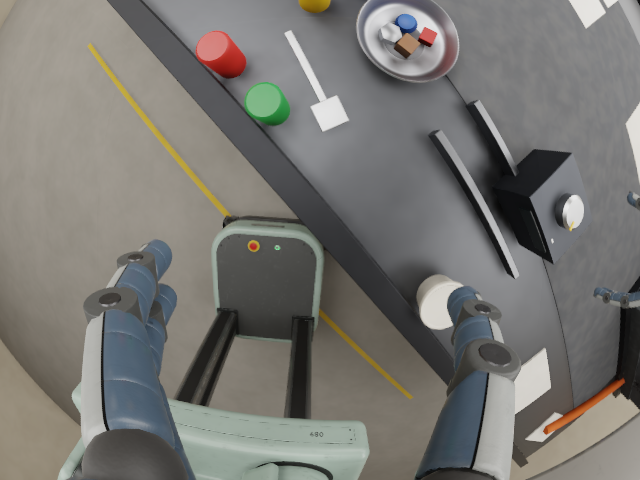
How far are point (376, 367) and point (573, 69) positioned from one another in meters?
1.774

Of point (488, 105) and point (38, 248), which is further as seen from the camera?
point (38, 248)

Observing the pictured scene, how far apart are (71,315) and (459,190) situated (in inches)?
101.02

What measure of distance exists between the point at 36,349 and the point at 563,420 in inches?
164.76

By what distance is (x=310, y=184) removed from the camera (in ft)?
1.530

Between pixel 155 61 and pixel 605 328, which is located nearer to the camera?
pixel 605 328

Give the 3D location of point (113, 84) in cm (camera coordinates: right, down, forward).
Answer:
(-114.6, -86.3, 111.9)

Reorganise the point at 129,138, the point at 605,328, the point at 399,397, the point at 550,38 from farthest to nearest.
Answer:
the point at 399,397, the point at 129,138, the point at 605,328, the point at 550,38

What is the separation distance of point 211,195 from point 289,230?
0.492 m

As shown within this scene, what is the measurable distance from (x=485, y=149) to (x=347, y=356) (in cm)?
148.1

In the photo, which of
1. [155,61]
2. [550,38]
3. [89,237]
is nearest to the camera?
[550,38]

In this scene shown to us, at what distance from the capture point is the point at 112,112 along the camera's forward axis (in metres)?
1.170

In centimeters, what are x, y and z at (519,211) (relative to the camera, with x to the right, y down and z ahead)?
(36.7, -5.2, 43.2)

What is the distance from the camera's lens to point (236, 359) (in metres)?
1.647

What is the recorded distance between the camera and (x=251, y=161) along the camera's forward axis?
0.437 m

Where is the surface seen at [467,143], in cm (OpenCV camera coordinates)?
(27.5, -18.0, 46.0)

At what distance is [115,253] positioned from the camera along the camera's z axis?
142.2 cm

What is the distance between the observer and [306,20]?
0.392 meters

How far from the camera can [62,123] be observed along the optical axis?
1157 mm

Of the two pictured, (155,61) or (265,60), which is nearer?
(265,60)

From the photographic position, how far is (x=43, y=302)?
1.555m

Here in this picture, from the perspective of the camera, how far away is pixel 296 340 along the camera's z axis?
107.9cm

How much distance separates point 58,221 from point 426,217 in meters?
2.147
